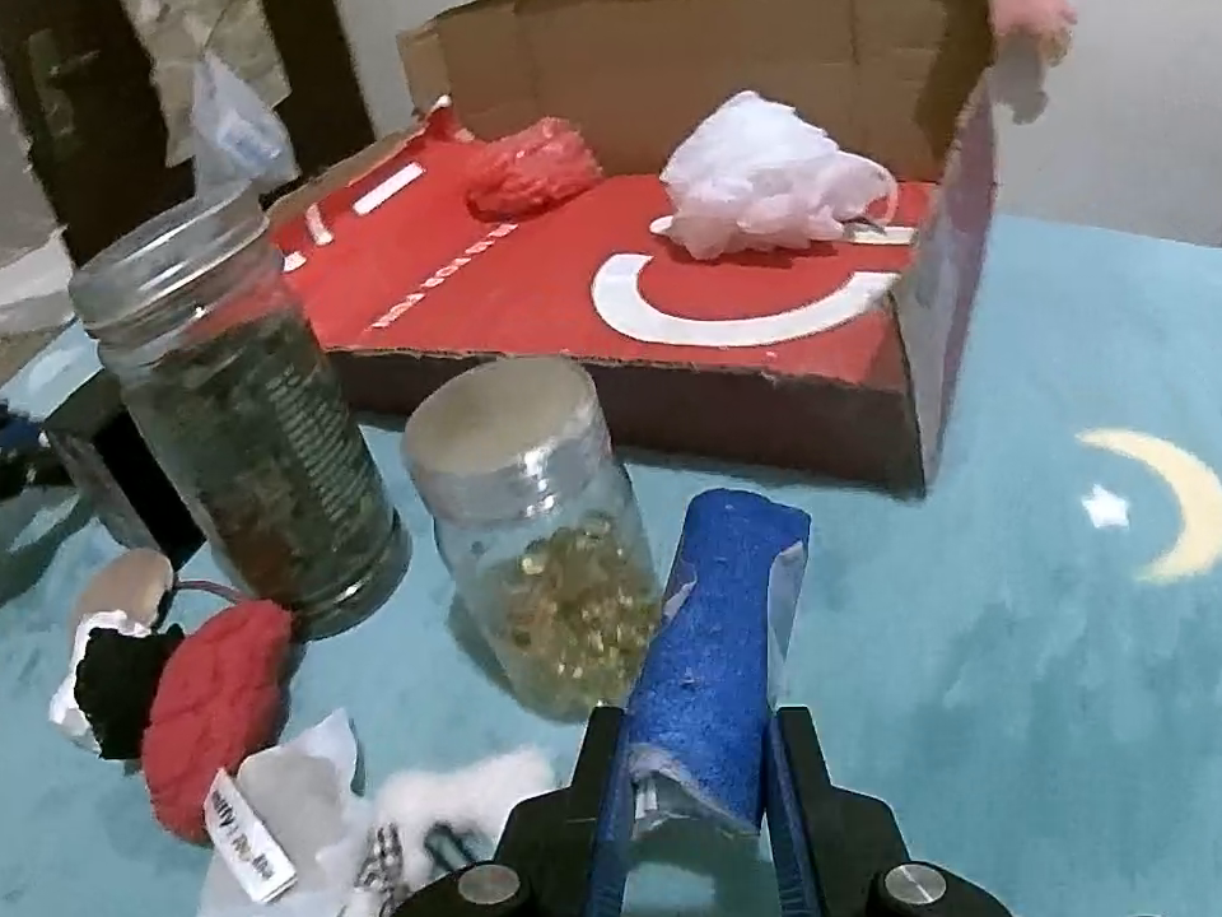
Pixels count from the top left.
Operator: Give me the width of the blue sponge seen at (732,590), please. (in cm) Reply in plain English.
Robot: In reality, the blue sponge seen at (732,590) is 2.1 centimeters wide.
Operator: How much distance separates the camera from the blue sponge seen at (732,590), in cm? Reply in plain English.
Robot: The blue sponge seen at (732,590) sits 12.6 centimeters from the camera.
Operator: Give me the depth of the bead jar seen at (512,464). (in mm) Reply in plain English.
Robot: The z-distance from the camera to the bead jar seen at (512,464) is 137 millimeters.
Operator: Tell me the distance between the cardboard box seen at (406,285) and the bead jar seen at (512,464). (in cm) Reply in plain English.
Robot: A straight line from the cardboard box seen at (406,285) to the bead jar seen at (512,464) would be 31.8 centimeters long.
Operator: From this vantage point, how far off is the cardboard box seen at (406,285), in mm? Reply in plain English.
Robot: From the viewpoint of this photo, the cardboard box seen at (406,285) is 401 millimeters away.
